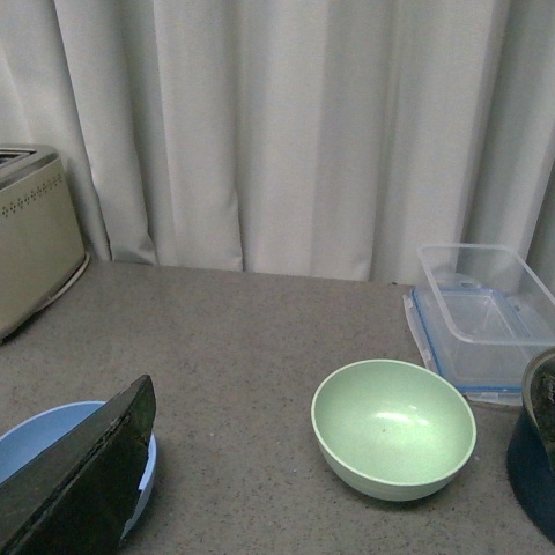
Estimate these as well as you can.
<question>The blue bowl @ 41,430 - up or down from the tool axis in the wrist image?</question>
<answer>Move down in the image.</answer>
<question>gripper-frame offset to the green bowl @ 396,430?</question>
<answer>Move 3.3 inches right, 10.4 inches down and 9.0 inches forward.</answer>
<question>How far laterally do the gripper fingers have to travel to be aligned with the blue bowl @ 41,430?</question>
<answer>Something like 8.7 inches left.</answer>
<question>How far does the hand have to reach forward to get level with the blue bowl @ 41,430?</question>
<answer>I'd say 7.5 inches.</answer>
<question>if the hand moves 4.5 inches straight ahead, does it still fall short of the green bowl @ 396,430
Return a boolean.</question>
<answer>True</answer>
